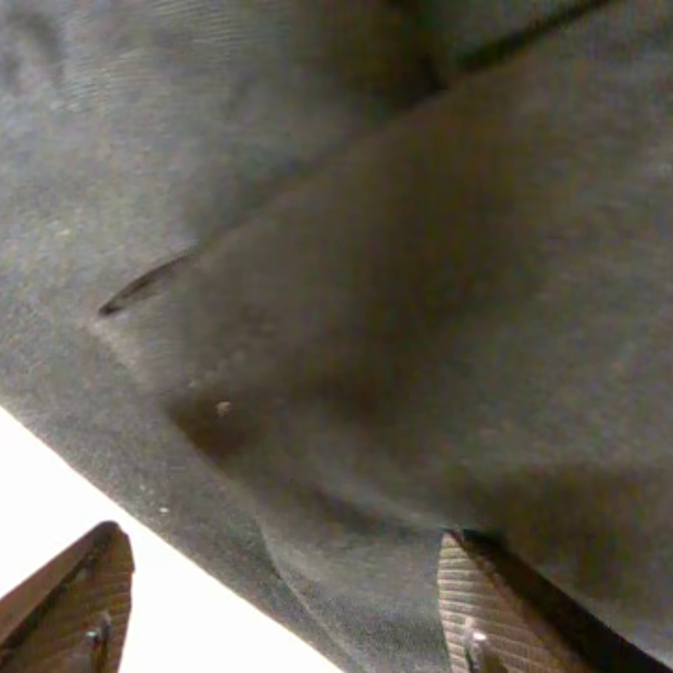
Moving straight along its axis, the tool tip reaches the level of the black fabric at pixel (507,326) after 17 millimeters.
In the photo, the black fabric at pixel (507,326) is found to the right of the gripper.
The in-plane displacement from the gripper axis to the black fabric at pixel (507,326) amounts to 36 millimeters to the right and 32 millimeters up.
